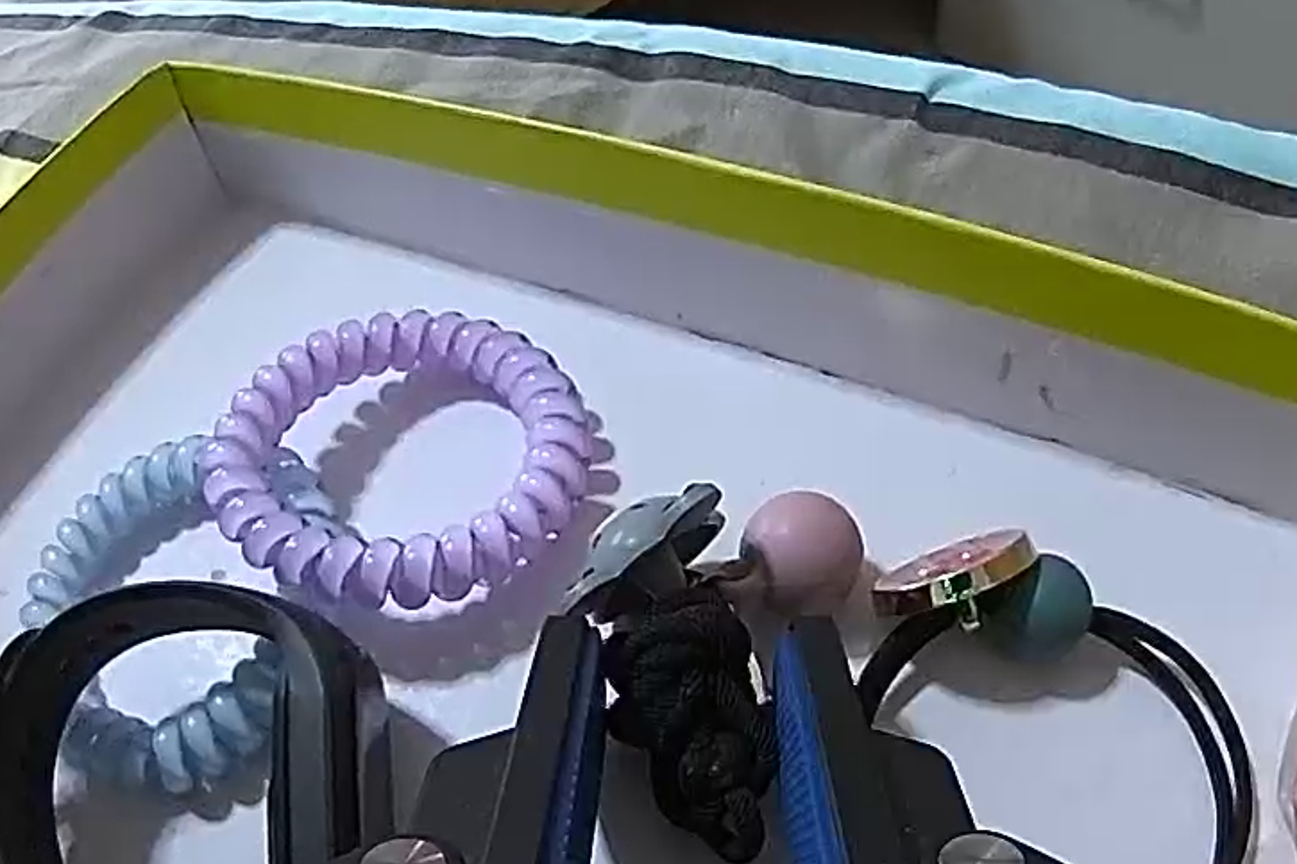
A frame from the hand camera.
(1) camera to the pink ball distance pls
Use cm. Round it. Digits only.
Solution: 13
(2) Would a 3 cm slot accommodate the pink ball widthwise?
Solution: yes
